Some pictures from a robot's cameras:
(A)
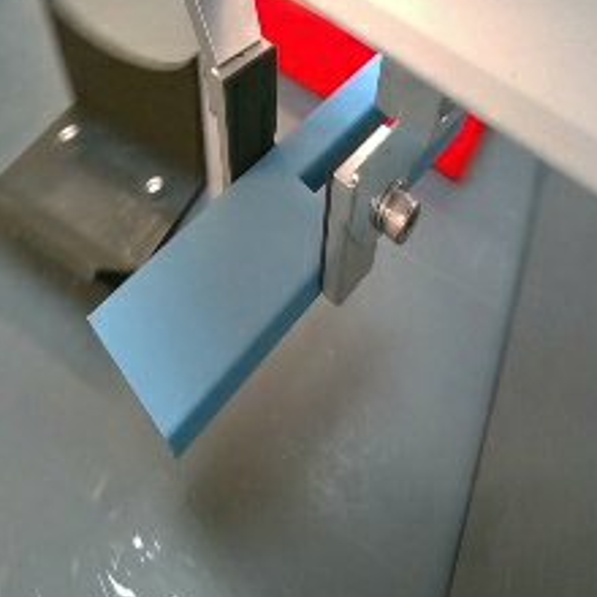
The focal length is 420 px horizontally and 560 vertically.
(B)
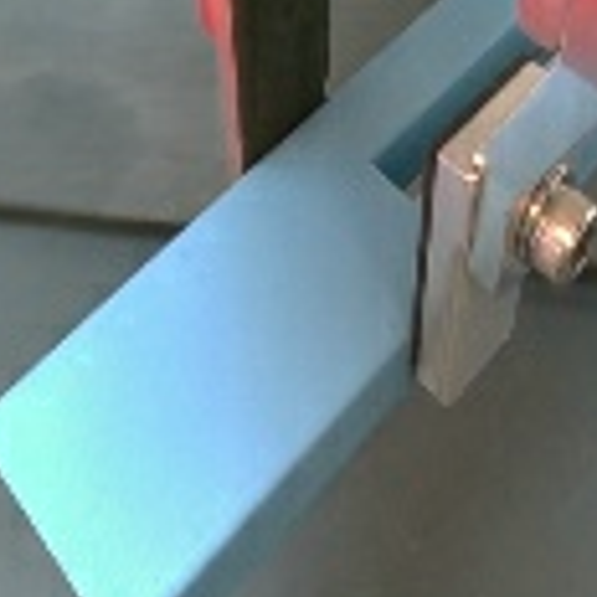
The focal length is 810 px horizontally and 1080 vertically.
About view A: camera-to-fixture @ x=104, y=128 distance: 30.1 centimetres
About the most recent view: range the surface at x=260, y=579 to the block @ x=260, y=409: 10.8 centimetres
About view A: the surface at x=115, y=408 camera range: 22.0 centimetres
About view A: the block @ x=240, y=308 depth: 12.3 centimetres
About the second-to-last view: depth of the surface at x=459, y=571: 19.4 centimetres
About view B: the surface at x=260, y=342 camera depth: 13.7 centimetres
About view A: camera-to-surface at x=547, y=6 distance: 5.5 centimetres
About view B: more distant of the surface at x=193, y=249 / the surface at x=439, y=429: the surface at x=439, y=429
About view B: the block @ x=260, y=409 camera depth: 13.1 centimetres
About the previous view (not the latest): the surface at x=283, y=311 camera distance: 12.5 centimetres
